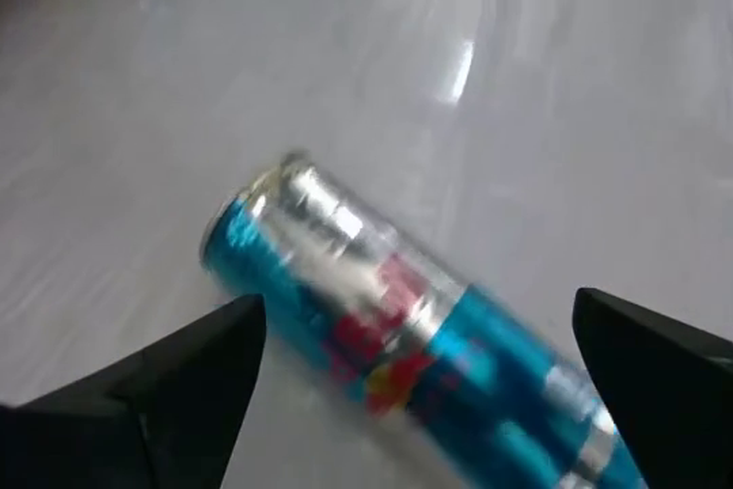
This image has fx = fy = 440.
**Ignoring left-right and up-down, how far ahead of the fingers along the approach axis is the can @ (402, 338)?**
9 millimeters

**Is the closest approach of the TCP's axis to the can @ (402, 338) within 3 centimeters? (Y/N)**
Y

